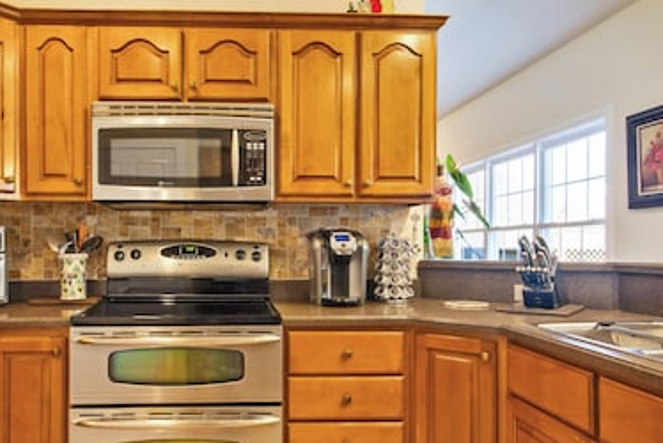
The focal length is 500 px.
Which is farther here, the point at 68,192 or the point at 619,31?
the point at 619,31

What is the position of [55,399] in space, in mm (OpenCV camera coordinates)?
(-1003, 649, 1672)

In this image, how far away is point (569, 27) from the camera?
4.59 m

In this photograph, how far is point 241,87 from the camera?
2191 mm

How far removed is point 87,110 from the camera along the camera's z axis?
2.06 m

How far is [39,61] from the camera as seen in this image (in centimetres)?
203

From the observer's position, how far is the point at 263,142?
2.13 m

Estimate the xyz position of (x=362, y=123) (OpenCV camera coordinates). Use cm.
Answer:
(12, -43, 230)

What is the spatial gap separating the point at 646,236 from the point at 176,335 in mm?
3569

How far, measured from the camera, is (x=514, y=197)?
596 cm

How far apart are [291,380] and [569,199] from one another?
3965 mm

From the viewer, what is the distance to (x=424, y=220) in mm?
2734

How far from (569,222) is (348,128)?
134 inches

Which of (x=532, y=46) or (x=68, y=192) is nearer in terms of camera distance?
(x=68, y=192)

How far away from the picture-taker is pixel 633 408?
4.19 ft

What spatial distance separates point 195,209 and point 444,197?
49.9 inches

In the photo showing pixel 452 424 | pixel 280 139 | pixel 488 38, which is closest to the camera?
pixel 452 424

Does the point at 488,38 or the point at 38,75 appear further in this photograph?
the point at 488,38

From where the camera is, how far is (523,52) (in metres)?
5.12

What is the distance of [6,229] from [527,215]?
5.00m

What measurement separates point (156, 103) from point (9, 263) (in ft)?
3.44

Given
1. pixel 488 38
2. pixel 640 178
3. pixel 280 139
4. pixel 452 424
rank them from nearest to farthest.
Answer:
pixel 452 424 → pixel 280 139 → pixel 640 178 → pixel 488 38

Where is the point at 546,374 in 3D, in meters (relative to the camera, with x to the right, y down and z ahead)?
(0.62, 0.46, 1.59)
